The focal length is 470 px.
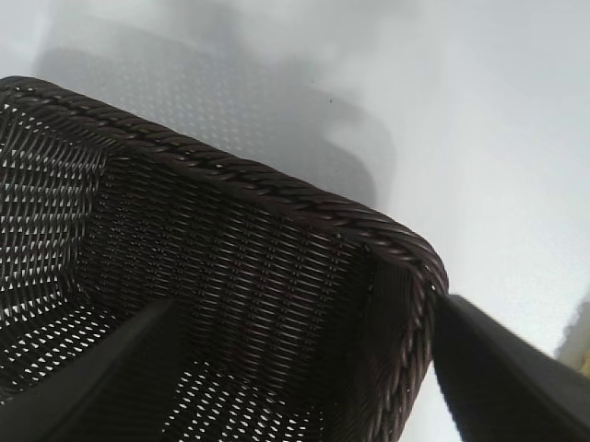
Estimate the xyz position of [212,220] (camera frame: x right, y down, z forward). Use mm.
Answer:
(-64, 7, 351)

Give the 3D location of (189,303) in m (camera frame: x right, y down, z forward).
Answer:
(-0.081, 0.069, 0.354)

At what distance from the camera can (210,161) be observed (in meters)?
0.247

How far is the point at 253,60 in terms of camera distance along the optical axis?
359mm

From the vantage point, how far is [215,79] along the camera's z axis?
364 millimetres

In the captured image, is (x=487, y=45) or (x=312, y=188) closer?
(x=312, y=188)

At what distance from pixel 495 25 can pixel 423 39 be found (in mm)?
48

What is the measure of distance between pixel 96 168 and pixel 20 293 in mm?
105

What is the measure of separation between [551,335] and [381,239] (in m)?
0.171

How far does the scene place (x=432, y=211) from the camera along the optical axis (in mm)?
330

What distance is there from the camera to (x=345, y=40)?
0.345m

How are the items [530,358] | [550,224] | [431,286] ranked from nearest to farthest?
[530,358] → [431,286] → [550,224]

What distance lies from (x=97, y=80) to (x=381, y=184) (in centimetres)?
24.0

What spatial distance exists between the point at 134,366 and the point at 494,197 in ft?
0.942

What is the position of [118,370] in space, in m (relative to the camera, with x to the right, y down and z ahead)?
(-0.032, 0.028, 0.085)

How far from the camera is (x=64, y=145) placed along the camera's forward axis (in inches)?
13.27

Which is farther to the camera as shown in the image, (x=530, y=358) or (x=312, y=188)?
(x=312, y=188)

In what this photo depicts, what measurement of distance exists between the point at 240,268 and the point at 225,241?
2.3cm

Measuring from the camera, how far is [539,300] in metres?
0.317

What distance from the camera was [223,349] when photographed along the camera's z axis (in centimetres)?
34.8

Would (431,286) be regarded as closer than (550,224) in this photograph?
Yes

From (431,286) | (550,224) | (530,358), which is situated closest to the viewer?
(530,358)

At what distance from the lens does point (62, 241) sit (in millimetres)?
363
